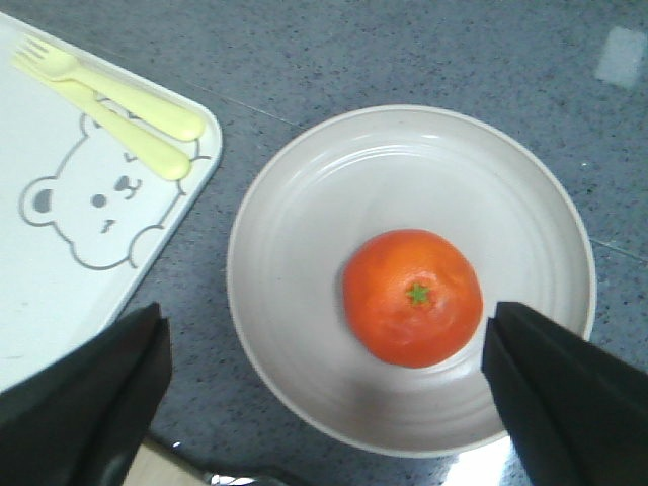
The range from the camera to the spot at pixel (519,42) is 34.6 centimeters.
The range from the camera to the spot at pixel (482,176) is 30.3 centimeters.
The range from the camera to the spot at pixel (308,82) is 35.0 centimeters.
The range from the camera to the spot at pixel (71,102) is 35.4 centimeters.
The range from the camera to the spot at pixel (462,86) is 33.8 centimeters.
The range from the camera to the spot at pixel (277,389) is 25.3 centimeters.
